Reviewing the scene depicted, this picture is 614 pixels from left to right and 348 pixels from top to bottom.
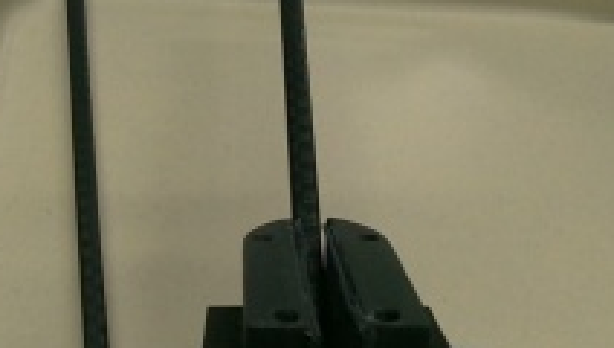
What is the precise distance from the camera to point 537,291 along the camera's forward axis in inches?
6.40

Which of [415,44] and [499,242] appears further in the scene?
[415,44]

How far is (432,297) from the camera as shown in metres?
0.154

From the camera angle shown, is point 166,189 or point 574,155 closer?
point 166,189

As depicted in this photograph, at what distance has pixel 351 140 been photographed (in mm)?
190

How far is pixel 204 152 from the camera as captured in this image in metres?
0.173

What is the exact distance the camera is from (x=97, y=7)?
21.0 centimetres

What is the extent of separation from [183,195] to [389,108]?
7.7 centimetres

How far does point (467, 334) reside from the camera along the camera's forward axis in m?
0.149

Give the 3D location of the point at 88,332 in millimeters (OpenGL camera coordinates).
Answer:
(-46, -33, -125)

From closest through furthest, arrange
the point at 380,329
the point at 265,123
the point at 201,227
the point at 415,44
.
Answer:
the point at 380,329 → the point at 201,227 → the point at 265,123 → the point at 415,44

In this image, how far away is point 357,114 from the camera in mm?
199

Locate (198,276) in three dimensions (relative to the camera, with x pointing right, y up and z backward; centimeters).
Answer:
(-2.5, -2.4, -14.3)

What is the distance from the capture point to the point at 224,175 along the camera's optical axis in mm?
168

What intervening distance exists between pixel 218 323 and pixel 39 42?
141 mm

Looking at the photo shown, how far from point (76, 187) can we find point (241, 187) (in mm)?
42

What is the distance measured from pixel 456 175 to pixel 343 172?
3.4 cm
